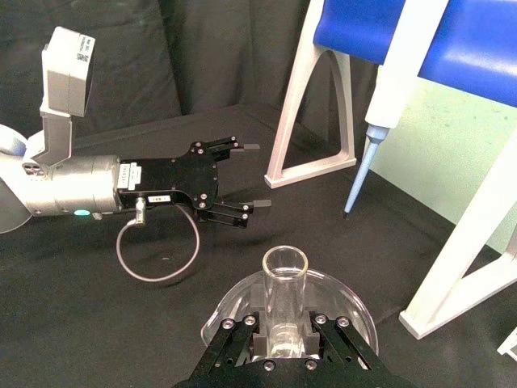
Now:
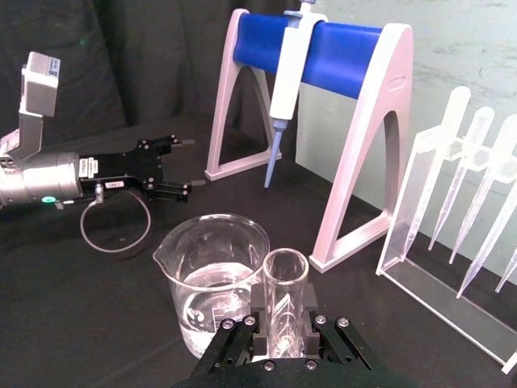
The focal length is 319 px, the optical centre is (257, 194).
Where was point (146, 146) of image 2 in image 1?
[200, 151]
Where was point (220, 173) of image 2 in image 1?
[283, 180]
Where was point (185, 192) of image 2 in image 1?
[245, 216]
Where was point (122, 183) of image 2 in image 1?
[168, 198]
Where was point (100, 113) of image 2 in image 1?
[153, 99]
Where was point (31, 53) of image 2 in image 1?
[57, 30]
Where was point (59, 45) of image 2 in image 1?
[114, 23]
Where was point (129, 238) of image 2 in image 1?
[173, 258]
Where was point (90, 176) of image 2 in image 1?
[131, 188]
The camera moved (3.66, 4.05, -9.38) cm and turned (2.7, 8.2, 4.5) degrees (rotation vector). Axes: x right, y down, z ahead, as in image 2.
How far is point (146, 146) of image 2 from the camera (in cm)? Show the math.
Same point in image 1: (200, 151)
Lens distortion: small
With the camera's turn undone = (200, 151) rotated by (-2.7, -8.2, -4.5) degrees = (149, 171)
Parallax in y = 171 − 146 = 25 px
Pixels from centre = 171 − 194 = -23 px
Depth = (focal length × move down − pixels from centre × move ahead) ÷ parallax = (319 × 4.05 − (-23) × (-9.38)) ÷ 25 = (1291.95 − 215.74) ÷ 25 = 1076.21 ÷ 25 = 43.0 cm
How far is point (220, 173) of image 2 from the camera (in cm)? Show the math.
Same point in image 1: (283, 180)
Lens distortion: small
With the camera's turn undone = (283, 180) rotated by (-2.7, -8.2, -4.5) degrees = (237, 195)
Parallax in y = 195 − 173 = 22 px
Pixels from centre = 195 − 194 = 1 px
Depth = (focal length × move down − pixels from centre × move ahead) ÷ parallax = (319 × 4.05 − 1 × (-9.38)) ÷ 22 = (1291.95 − (-9.38)) ÷ 22 = 1301.33 ÷ 22 = 59.2 cm
